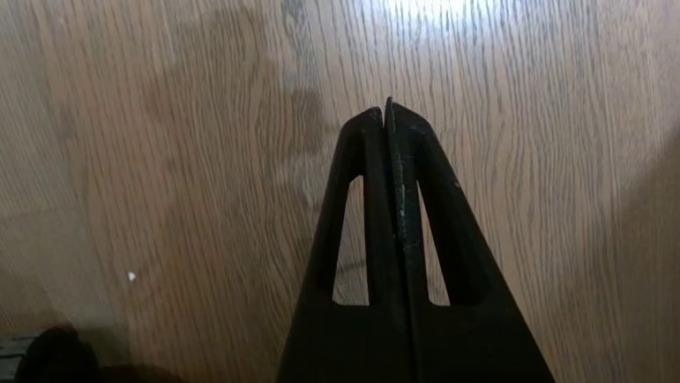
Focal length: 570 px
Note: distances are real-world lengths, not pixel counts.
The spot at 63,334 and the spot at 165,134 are 22.1 cm apart.
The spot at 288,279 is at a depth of 56.1 cm.
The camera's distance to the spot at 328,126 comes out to 51.7 cm.
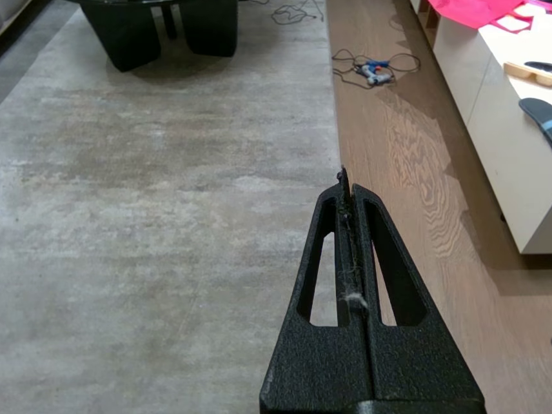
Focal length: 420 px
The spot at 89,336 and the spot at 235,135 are 88.1 cm apart.
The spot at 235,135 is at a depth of 165.6 cm.
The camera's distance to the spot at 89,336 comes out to 112.2 cm.
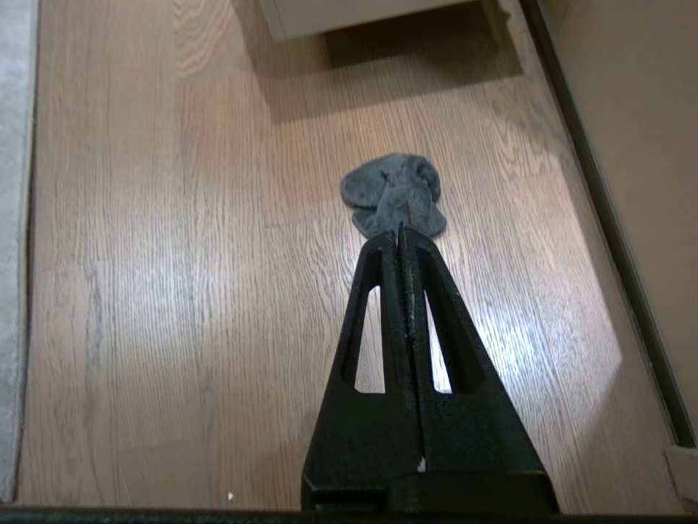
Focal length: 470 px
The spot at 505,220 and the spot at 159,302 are 54.4 cm apart.
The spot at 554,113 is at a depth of 75.4 cm.
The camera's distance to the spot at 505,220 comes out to 70.5 cm.
